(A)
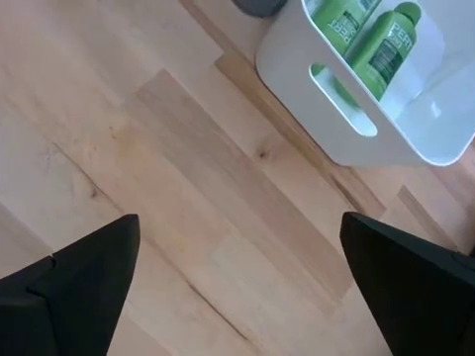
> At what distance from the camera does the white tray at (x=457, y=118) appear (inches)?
Relative to the camera, the white tray at (x=457, y=118) sits at a depth of 8.2 in.
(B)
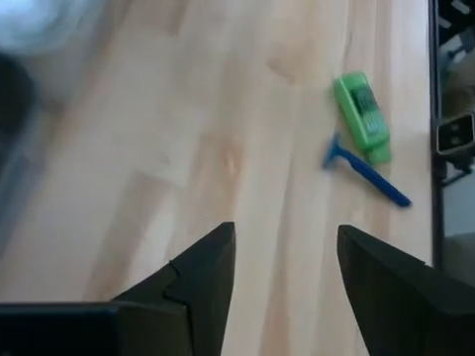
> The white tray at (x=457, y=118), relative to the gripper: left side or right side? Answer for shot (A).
To line up with the white tray at (x=457, y=118), the gripper must shift right.
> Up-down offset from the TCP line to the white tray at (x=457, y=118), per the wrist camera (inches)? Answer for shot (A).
The gripper's vertical error to the white tray at (x=457, y=118), expressed in its own frame, is 0.7 in up.
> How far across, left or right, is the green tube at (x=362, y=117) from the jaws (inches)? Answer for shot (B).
The side offset from the fingertips to the green tube at (x=362, y=117) works out to 3.8 in to the right.
